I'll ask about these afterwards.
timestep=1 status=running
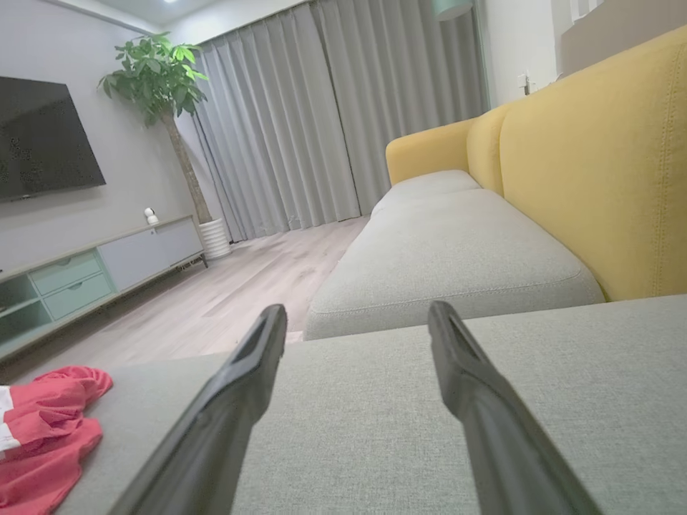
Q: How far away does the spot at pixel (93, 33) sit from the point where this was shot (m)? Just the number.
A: 2.97
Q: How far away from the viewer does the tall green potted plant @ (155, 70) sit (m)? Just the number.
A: 3.05
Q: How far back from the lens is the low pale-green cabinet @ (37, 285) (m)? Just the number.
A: 1.87
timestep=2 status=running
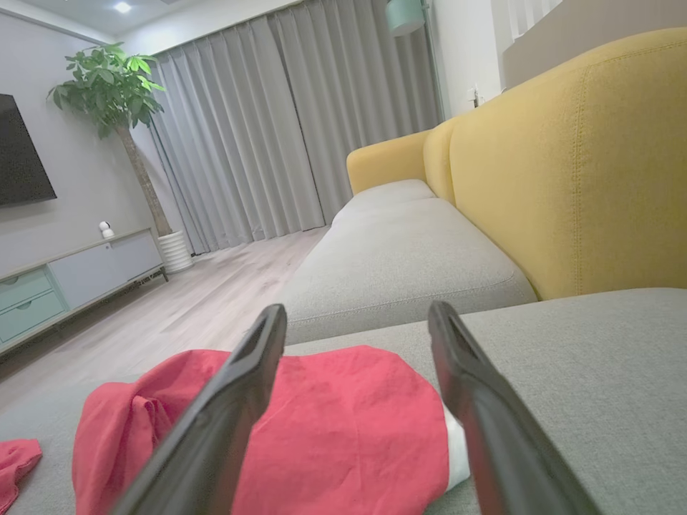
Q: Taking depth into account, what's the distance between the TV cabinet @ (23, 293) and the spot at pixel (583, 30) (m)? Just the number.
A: 2.75
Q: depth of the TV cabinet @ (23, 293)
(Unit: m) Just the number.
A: 1.95
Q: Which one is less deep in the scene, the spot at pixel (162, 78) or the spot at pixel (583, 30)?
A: spot at pixel (583, 30)
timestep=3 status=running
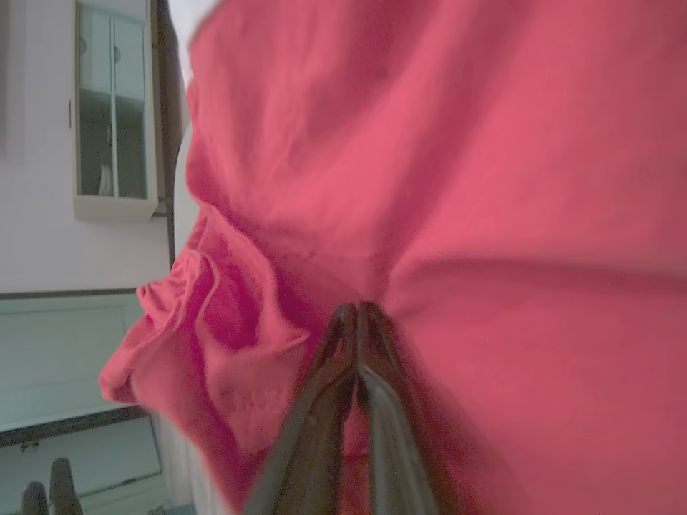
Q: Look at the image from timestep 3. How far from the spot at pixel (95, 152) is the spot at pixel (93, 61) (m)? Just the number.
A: 0.45
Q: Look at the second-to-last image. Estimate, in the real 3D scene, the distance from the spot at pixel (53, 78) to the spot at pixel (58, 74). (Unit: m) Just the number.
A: 0.09
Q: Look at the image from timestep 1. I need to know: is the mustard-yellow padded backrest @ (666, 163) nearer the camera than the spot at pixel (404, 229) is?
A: Yes.
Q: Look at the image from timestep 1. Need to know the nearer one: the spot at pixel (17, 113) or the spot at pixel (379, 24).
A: spot at pixel (17, 113)
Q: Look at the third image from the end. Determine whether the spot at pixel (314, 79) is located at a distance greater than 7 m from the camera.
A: No.
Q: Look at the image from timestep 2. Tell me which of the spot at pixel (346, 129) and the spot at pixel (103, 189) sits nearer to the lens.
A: spot at pixel (103, 189)
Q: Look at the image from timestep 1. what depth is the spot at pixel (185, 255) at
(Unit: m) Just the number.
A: 2.99
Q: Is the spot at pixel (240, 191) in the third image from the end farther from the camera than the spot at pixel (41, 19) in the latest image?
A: Yes.
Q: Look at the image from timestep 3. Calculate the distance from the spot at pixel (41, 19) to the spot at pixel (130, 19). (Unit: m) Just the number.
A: 0.52
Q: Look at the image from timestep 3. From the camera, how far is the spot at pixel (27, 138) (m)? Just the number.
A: 1.84
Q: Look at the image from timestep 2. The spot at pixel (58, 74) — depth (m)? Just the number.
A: 2.94
